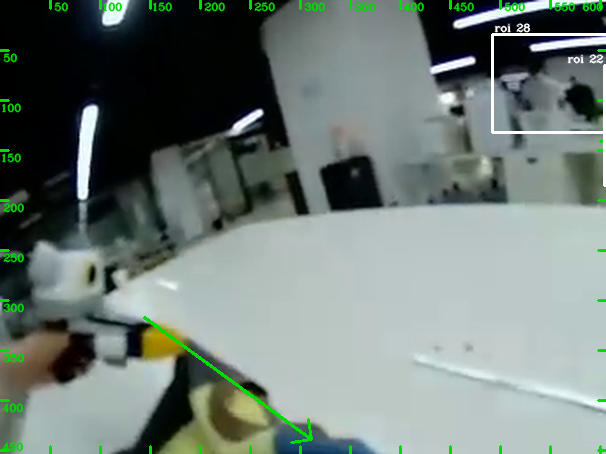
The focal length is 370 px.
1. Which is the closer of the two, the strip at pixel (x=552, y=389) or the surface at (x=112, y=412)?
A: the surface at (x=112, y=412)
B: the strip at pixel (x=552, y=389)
B
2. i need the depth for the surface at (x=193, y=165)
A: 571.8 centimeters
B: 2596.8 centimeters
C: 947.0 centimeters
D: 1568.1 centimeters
A
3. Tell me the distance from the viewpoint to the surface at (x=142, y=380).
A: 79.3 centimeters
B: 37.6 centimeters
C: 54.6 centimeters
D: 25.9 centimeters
C
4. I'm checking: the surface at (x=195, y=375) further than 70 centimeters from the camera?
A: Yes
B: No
B
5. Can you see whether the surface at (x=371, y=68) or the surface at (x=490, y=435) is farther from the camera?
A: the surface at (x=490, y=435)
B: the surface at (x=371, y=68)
B
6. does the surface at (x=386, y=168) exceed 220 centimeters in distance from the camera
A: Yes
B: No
A
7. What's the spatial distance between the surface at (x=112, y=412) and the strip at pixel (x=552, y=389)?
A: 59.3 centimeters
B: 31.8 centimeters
A
